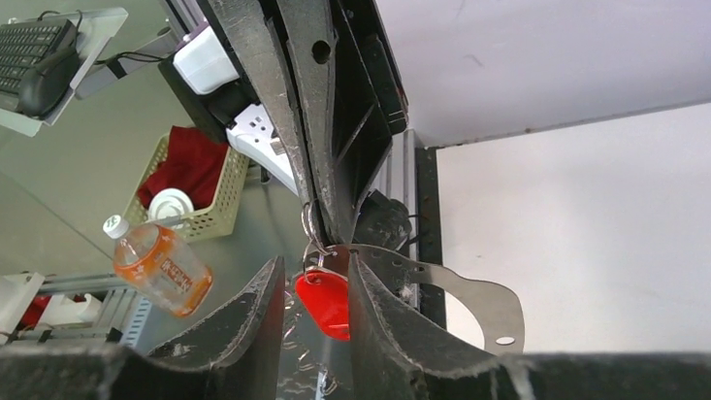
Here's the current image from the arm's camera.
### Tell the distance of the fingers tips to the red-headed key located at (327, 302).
28 millimeters

